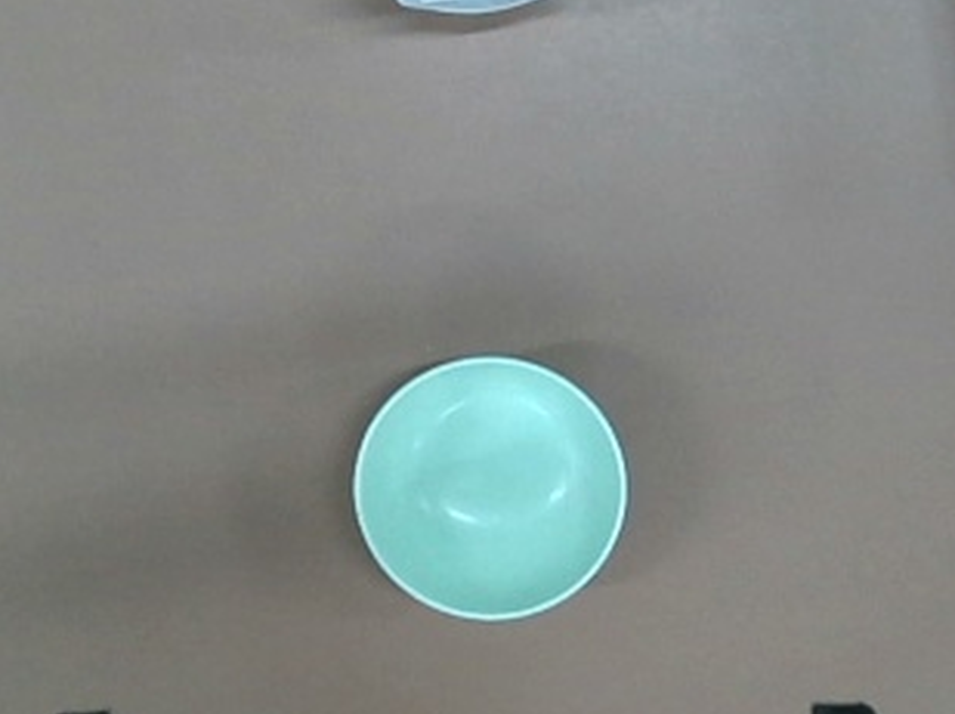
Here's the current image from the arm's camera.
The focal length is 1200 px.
Input: What's the green bowl's width? Measure in centimeters.
Output: 14 centimeters.
Input: How far into the scene is the green bowl, counting from the camera? Measure in centimeters.
Output: 63 centimeters.
